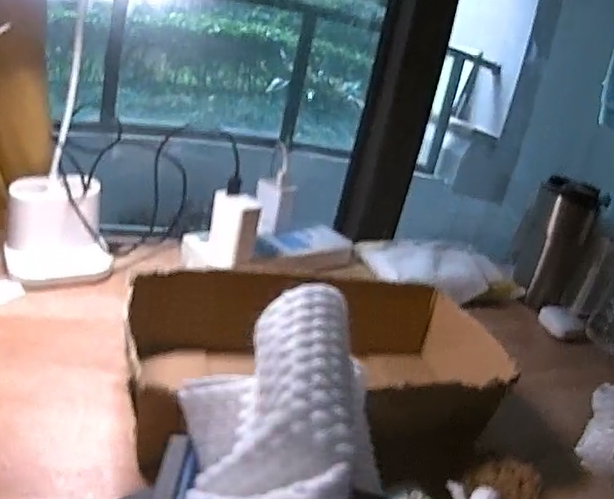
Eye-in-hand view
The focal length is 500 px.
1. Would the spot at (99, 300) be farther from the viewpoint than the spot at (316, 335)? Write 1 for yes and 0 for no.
1
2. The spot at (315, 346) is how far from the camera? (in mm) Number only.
110
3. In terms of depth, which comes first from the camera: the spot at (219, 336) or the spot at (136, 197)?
spot at (219, 336)
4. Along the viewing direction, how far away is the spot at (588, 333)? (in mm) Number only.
574
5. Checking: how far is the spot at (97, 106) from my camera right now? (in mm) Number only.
564
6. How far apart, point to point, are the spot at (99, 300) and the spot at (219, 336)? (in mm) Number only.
120
